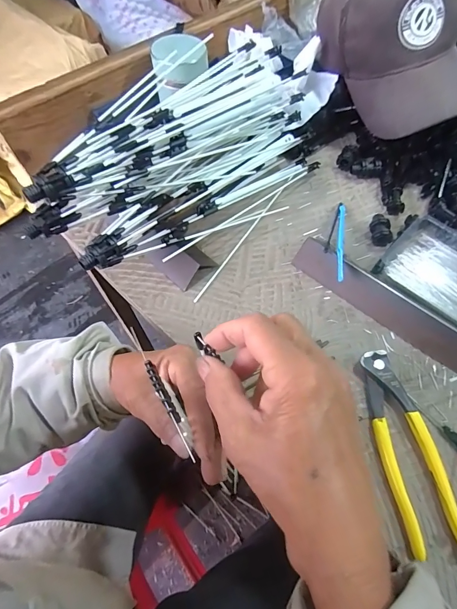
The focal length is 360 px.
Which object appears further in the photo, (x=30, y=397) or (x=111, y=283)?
(x=111, y=283)

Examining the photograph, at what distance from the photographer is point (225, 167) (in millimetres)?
405

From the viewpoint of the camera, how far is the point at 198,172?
1.255 ft

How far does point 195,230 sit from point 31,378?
20.2 cm

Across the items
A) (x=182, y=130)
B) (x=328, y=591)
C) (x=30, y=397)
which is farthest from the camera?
(x=182, y=130)

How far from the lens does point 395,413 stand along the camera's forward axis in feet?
1.05

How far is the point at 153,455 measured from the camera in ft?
1.76

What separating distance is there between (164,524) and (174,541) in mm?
43

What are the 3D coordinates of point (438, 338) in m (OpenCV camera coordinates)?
(0.210, 0.034, 0.347)

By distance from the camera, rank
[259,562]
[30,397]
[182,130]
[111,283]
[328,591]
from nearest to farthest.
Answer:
[328,591] < [30,397] < [182,130] < [111,283] < [259,562]

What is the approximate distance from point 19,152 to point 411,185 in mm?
492

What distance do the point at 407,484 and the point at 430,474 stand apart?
2.2 centimetres

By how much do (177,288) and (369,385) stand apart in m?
0.22

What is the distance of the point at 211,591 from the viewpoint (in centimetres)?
44.4

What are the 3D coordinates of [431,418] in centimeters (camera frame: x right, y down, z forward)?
(18.6, 10.5, 31.7)

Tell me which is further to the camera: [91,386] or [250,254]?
[250,254]

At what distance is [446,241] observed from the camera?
16.17 inches

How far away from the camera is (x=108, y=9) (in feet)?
6.38

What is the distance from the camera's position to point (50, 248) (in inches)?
60.14

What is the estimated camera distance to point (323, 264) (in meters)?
0.39

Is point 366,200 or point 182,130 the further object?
point 366,200

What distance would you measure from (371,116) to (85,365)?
45.1cm

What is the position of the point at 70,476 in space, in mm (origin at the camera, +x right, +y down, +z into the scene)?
(-219, 241, 511)
